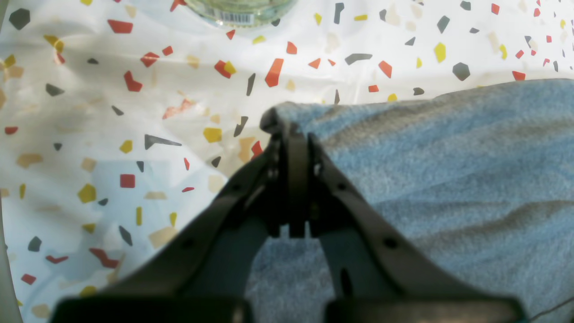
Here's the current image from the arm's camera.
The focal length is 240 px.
From where the picture was taken, point <158, 168> is about 16.9 cm away.
Relative to the camera, point <504, 264> is deeper than point <44, 231> by 3.3 cm.
Point <504, 264> lies at a distance from point <345, 141> of about 17.0 cm.
